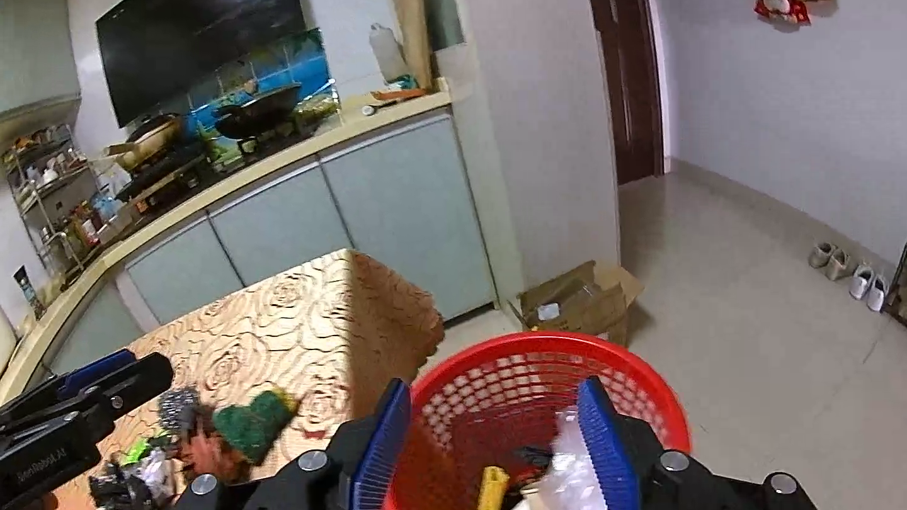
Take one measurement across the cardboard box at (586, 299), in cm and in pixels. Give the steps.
Physical size ≈ 27.6 cm
Edge pixels: (528, 289), (628, 307)
Apparent size = √((628 − 528)² + (307 − 289)²) = 102 px
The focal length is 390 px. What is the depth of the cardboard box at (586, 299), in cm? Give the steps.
Depth = focal length × physical size / apparent size = 390 × 27.6 / 102 = 105.5 cm
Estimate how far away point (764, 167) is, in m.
1.476
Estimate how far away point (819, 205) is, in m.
1.253
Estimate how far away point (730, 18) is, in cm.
119.1
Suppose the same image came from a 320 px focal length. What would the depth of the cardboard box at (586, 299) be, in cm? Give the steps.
Depth = focal length × physical size / apparent size = 320 × 27.6 / 102 = 86.6 cm
